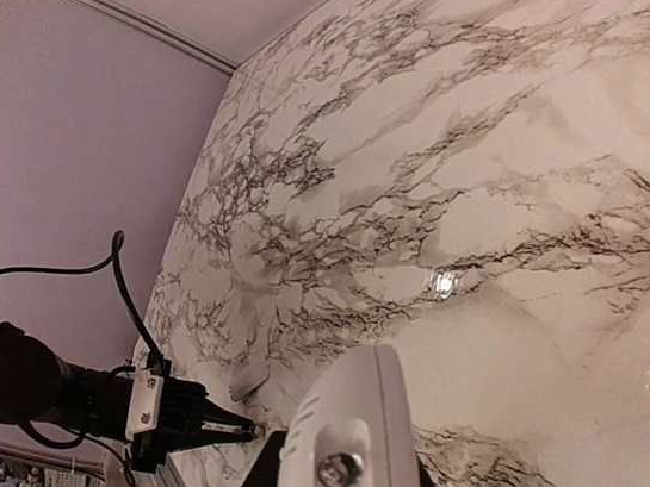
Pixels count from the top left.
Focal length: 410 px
Prompt: distance from camera to the point at (455, 10)? [m] No need to be exact.
Response: approx. 0.31 metres

Prompt: What distance is there between the point at (100, 143) and the point at (491, 348)? [m] No need to be exact.
Response: approx. 0.85 metres

Prompt: From the camera, how far is the point at (486, 328)? [m] No need to be exact.
Response: approx. 0.21 metres

Prompt: Depth to the point at (517, 478), please. [m] No need to be exact.
Response: approx. 0.16 metres

Prompt: distance from the point at (276, 153) to the point at (486, 328)? [m] No need to be exact.
Response: approx. 0.37 metres

Prompt: Can you tell if the point at (100, 143) is more than 0.33 metres away from the camera?
Response: yes

